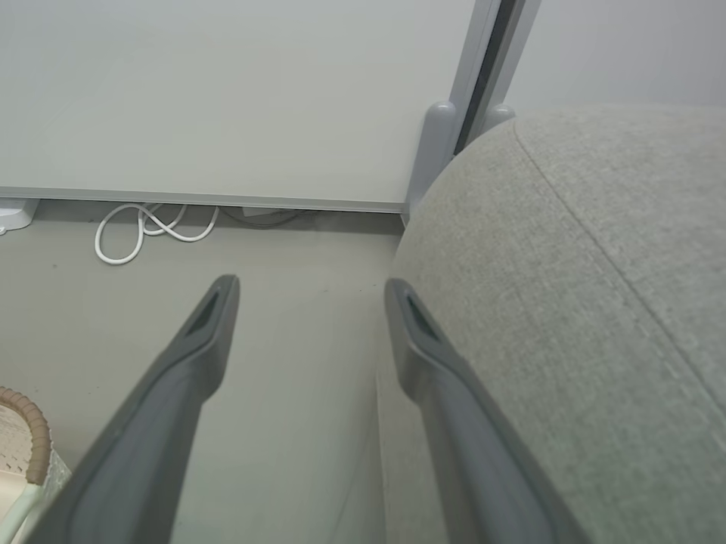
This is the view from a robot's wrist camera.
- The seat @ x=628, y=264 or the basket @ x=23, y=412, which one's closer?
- The seat.
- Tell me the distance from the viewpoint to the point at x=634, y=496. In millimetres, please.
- 97 mm.
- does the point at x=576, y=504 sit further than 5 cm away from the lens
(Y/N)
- Y.
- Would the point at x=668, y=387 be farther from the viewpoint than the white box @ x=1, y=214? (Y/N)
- N.
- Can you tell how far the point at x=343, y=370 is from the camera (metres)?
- 0.474 m.
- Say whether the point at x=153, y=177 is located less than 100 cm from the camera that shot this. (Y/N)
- Y.
